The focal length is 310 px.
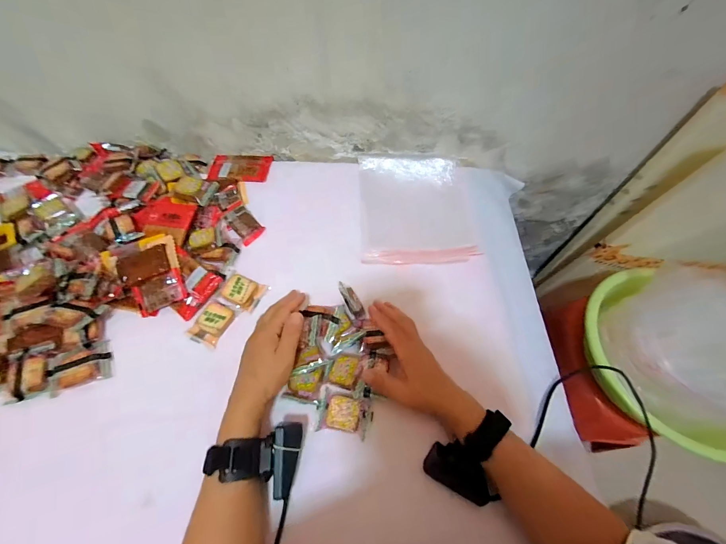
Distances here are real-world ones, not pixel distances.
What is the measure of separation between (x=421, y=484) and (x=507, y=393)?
6.59 inches

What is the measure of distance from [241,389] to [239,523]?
122mm

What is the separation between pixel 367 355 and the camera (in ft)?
1.377

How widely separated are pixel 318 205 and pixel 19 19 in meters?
0.502

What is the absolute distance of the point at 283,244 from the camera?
54.6 centimetres

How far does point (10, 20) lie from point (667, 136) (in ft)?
3.434

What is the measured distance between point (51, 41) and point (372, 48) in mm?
491

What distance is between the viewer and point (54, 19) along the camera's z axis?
46.7 cm

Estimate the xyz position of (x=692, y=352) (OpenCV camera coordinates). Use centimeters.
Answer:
(51.2, 12.4, 48.9)

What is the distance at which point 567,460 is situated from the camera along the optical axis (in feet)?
1.293

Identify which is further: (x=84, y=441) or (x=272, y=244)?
(x=272, y=244)

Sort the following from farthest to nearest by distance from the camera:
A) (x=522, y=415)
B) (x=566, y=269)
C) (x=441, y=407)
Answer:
(x=566, y=269) > (x=522, y=415) > (x=441, y=407)

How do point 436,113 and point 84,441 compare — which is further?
point 436,113

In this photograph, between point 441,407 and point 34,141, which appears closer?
point 441,407

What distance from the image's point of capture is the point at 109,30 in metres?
0.482

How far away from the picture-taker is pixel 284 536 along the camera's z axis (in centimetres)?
32.9

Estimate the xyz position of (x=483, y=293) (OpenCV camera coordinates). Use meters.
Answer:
(0.182, 0.032, 0.474)

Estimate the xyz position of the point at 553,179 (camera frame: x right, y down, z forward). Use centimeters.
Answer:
(37.5, -18.3, 62.1)

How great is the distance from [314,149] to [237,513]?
0.551m

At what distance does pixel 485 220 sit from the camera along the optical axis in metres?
0.527

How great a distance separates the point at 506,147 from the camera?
0.583m

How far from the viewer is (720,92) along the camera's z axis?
46.6 centimetres

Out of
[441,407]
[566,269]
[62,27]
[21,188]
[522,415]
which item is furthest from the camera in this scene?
[566,269]
